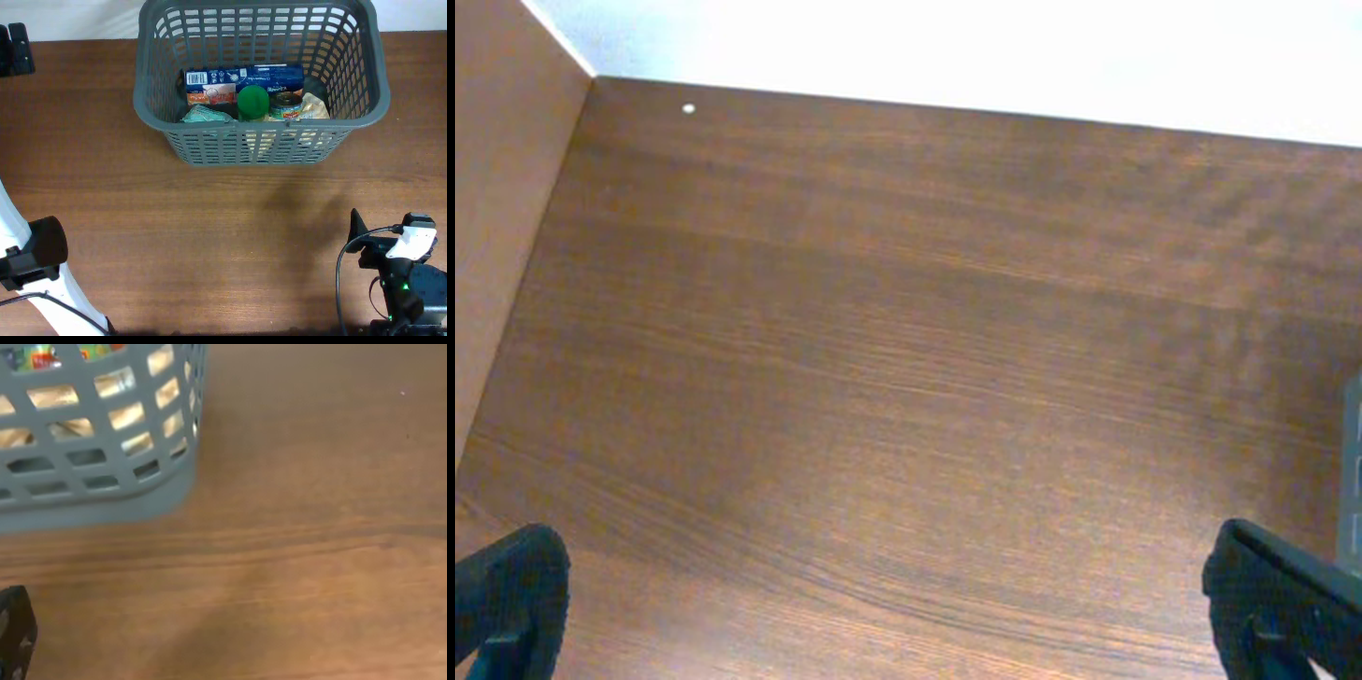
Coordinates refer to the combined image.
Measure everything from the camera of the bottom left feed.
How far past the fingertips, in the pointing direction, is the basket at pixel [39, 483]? 6.6in.
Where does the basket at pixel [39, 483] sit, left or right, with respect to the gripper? Left.
